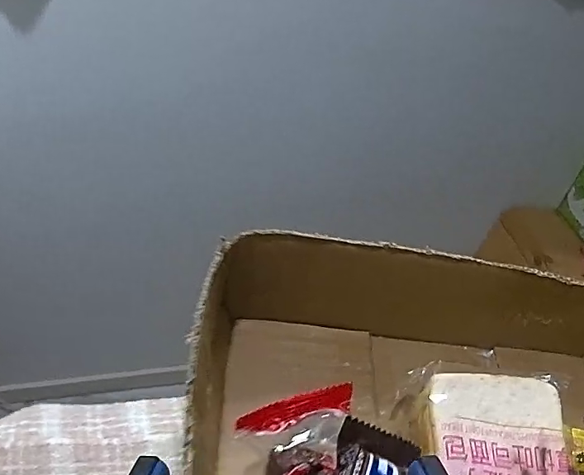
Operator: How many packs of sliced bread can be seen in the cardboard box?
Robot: There is one pack of bread in the box.
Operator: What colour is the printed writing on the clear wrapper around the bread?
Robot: Pink
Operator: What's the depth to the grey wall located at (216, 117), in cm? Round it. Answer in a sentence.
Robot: It's roughly 60 centimetres from the lens.
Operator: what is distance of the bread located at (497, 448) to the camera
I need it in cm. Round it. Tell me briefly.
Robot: 20 centimetres from the camera.
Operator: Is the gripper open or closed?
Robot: It looks open.
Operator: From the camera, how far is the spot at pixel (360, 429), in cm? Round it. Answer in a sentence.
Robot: It's 18 centimetres away.
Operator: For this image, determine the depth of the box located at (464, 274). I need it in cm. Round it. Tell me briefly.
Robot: Roughly 26 centimetres from the viewpoint.
